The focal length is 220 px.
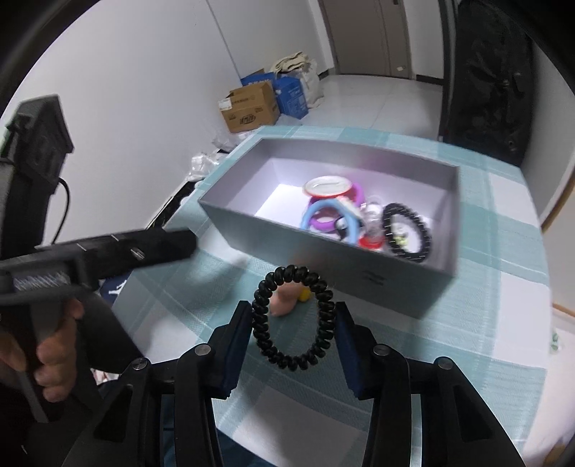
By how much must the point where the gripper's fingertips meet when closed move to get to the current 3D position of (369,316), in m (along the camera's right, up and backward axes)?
(0.052, -0.010, -0.012)

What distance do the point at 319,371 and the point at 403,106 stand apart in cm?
165.4

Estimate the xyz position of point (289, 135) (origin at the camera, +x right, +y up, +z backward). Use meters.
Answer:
(-0.005, 0.179, -0.315)

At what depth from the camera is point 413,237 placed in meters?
0.166

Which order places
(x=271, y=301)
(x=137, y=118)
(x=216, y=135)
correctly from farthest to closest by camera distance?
(x=216, y=135) > (x=137, y=118) > (x=271, y=301)

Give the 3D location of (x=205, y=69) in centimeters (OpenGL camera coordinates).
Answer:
(-46.4, 94.6, -80.8)

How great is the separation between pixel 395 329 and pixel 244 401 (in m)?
0.115

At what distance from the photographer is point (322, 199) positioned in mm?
173

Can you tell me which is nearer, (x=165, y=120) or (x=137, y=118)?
(x=137, y=118)

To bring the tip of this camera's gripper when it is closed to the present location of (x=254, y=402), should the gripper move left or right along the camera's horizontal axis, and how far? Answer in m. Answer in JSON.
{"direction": "left", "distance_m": 0.027}

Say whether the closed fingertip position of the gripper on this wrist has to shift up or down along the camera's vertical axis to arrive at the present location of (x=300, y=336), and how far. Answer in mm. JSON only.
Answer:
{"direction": "down", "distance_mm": 24}

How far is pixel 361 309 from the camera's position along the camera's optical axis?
5.73 inches

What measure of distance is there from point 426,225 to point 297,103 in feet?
4.350

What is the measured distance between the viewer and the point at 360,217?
14.7cm

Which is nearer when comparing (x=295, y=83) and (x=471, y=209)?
(x=471, y=209)

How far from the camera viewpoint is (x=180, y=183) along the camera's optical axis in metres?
0.990

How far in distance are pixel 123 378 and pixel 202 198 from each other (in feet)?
0.470

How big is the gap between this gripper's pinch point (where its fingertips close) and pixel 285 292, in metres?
0.021

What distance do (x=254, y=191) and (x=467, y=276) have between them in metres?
0.209

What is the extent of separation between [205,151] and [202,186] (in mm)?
939

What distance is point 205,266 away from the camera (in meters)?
0.202

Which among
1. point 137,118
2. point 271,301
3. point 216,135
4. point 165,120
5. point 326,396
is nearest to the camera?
point 326,396

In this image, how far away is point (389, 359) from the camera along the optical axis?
0.067 m

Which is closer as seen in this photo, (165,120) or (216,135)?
(165,120)

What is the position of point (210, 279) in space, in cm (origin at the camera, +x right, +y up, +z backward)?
(-7.6, -2.8, -19.3)

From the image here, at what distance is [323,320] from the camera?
0.111 meters

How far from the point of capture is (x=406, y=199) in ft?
0.560
